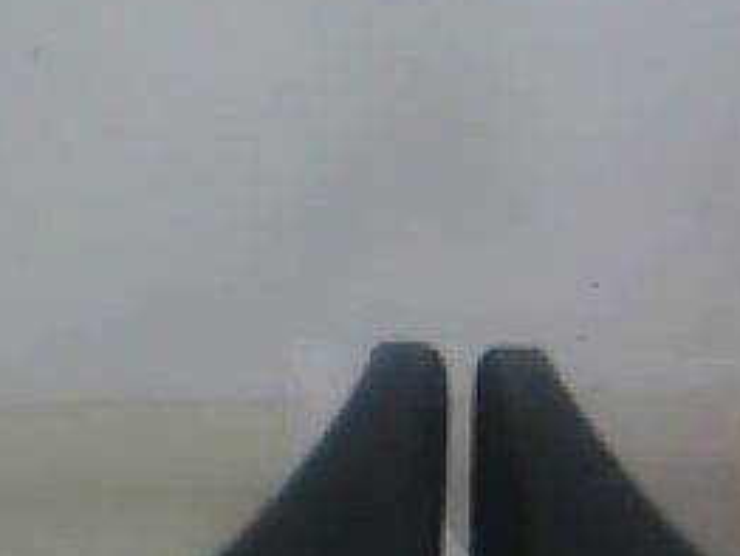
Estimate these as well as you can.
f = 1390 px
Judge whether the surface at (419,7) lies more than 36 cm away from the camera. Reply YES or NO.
YES
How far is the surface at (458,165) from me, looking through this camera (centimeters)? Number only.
66.4
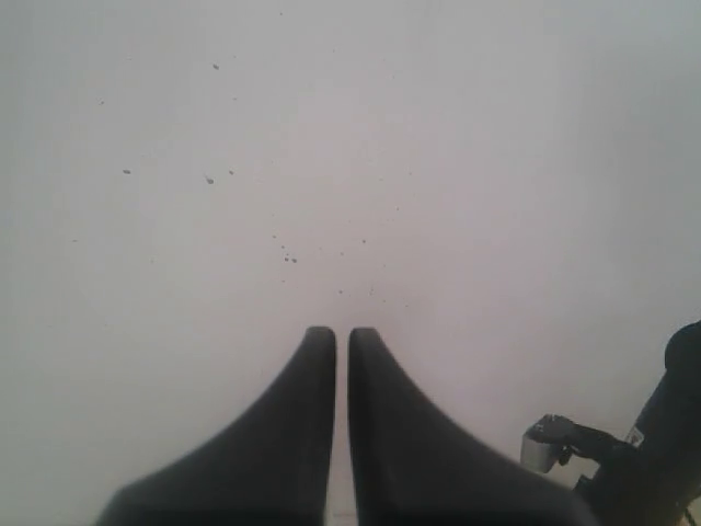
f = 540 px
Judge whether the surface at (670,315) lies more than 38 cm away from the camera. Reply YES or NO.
YES
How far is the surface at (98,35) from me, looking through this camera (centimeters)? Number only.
55.5
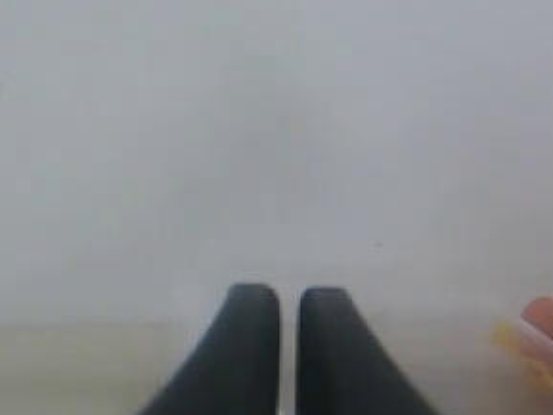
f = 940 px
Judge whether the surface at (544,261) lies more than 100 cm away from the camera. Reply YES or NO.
NO
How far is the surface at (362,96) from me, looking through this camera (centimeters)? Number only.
65.9
